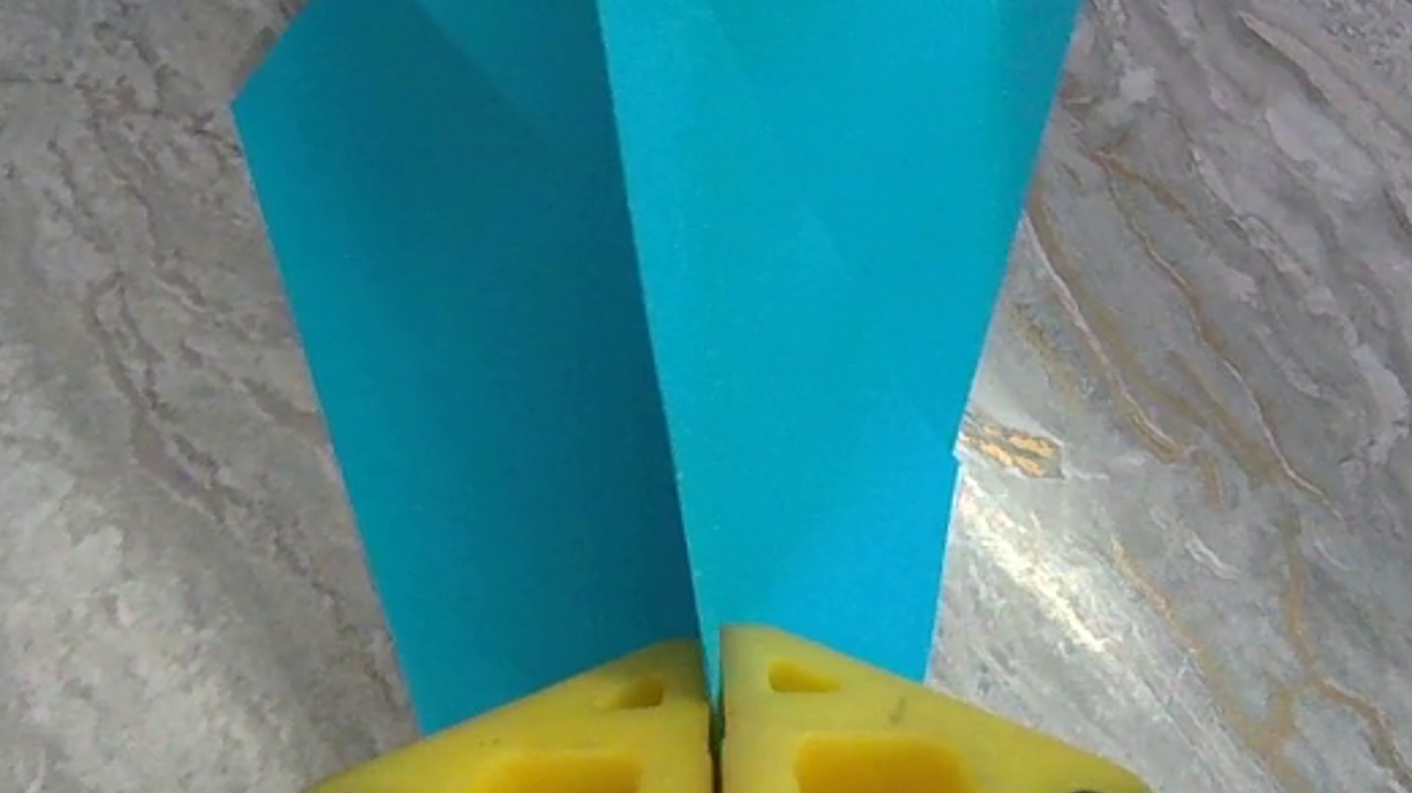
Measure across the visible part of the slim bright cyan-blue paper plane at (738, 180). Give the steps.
Real size ≈ 10.2 cm
Edges: (257, 187), (1028, 176)
Size in the image = √((1028 − 257)² + (187 − 176)²) = 771 px
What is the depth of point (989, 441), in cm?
13.8
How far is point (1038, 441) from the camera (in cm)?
14.1
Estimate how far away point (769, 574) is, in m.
0.106
